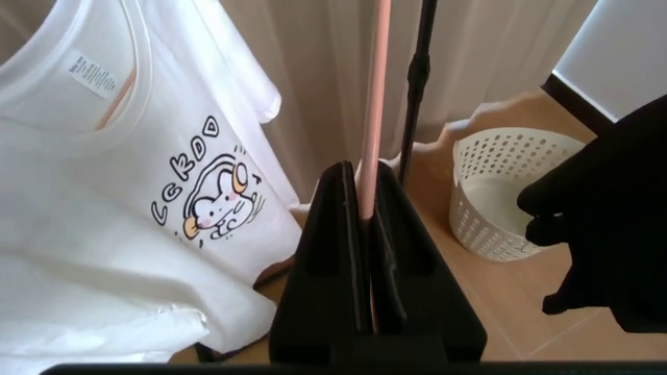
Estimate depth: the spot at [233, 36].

Roughly 20.9 in.

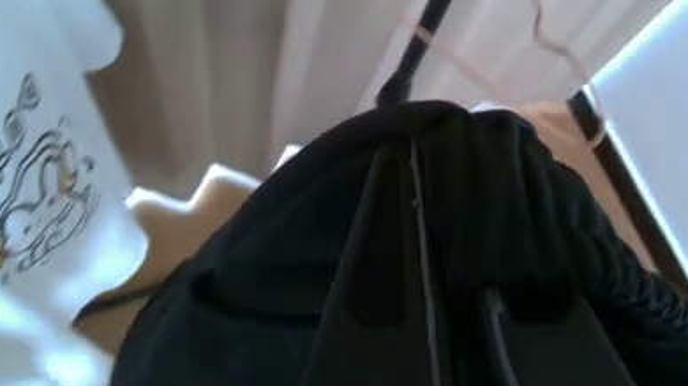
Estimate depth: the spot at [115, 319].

Roughly 49.4 in.

